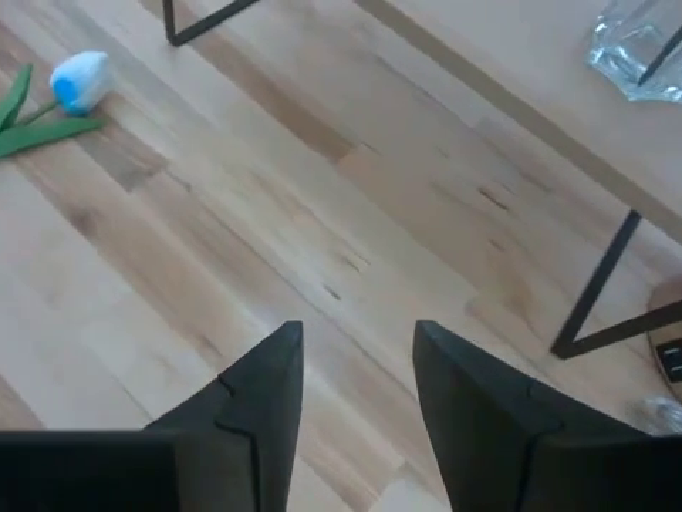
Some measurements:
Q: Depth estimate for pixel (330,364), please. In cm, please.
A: Around 30.7 cm.
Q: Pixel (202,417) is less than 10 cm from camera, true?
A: Yes.
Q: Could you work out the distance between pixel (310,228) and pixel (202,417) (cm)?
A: Around 29.0 cm.
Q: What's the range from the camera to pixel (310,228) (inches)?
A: Around 13.7 in.
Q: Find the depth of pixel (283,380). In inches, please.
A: Around 2.9 in.
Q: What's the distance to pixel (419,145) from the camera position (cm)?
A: Around 40.6 cm.
